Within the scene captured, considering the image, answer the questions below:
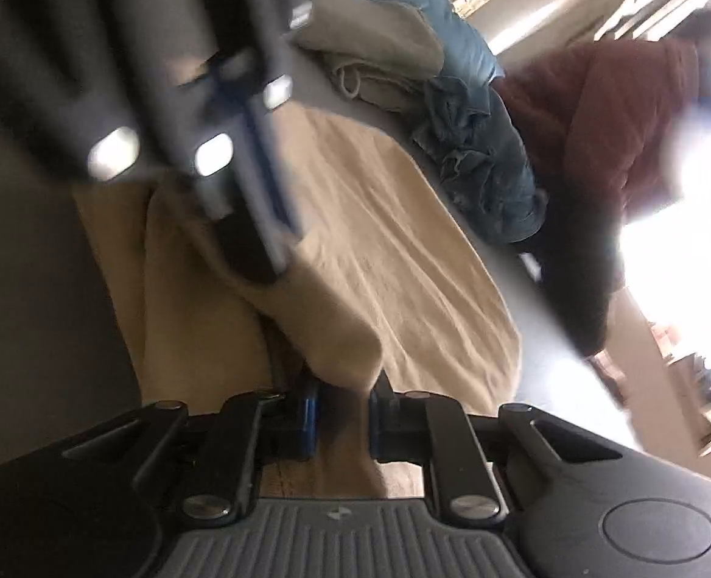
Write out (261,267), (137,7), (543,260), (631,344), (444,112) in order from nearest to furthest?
(137,7) < (261,267) < (444,112) < (543,260) < (631,344)

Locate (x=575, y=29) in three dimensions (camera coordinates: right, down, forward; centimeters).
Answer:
(93.9, -108.3, 152.4)

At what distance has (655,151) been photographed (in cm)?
69.0

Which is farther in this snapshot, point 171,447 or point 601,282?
point 601,282

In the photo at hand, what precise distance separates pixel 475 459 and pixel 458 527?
1.7 cm

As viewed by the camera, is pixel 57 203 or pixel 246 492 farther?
pixel 57 203

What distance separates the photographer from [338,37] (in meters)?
0.43

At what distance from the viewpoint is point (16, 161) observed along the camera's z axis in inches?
6.05

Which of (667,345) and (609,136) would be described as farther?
(667,345)

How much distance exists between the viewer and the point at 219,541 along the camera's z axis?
5.0cm

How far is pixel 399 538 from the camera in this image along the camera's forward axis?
0.05m

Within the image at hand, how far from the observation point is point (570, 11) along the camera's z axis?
1.57 meters

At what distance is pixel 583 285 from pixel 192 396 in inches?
27.50

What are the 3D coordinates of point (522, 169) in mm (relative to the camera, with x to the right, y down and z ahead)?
(225, -159, 567)

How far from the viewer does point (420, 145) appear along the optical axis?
54.6 centimetres

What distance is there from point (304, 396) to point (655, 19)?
87.65 inches

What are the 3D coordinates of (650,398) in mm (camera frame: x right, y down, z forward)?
(1089, 406, 1386)

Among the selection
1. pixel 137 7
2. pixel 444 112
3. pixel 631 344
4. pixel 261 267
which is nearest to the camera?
pixel 137 7

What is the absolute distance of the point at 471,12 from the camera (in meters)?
1.45

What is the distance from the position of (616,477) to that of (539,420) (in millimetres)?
25

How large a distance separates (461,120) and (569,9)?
1712 millimetres

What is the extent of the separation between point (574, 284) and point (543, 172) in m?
0.20

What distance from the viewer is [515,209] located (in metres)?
0.57
